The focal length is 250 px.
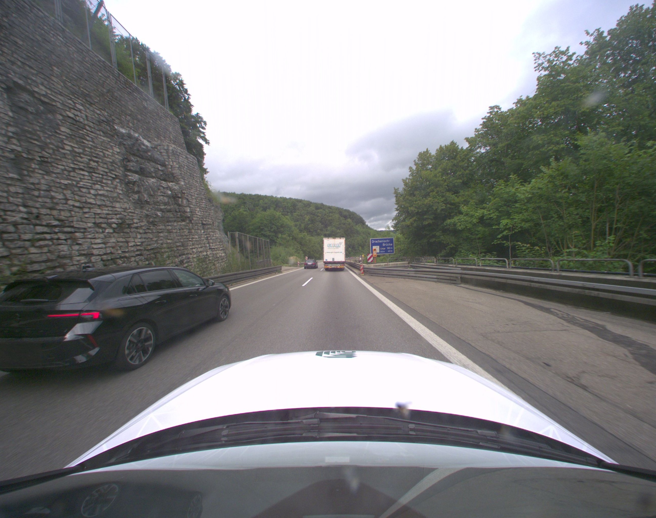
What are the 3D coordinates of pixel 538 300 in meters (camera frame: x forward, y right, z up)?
(7.36, 6.18, -1.28)

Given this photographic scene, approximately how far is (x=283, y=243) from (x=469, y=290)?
6992 cm

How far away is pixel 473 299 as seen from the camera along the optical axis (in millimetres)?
8154

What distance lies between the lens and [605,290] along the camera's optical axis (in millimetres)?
5645

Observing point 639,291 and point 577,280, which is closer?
point 639,291

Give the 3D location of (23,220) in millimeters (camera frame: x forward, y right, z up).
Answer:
(6277, -7896, 932)

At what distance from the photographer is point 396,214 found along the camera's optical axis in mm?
24758

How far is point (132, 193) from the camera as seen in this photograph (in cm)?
1033

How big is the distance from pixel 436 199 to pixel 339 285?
11572 mm

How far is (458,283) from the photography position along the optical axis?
1211 cm

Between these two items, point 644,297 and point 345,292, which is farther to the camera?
point 345,292

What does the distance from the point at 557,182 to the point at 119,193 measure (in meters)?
18.9

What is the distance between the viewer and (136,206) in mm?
10377

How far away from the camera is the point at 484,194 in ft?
64.4

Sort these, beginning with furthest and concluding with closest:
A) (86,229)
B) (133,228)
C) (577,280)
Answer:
(133,228), (86,229), (577,280)

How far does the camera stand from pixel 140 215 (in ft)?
34.4

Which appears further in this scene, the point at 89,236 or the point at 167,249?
the point at 167,249

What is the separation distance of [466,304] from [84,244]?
1193cm

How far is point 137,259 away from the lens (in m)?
9.56

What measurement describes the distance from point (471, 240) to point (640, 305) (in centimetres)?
1682

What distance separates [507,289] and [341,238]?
768 inches

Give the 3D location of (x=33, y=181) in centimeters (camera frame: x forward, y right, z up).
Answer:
(672, -819, 205)

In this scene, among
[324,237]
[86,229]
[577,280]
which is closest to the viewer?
[577,280]
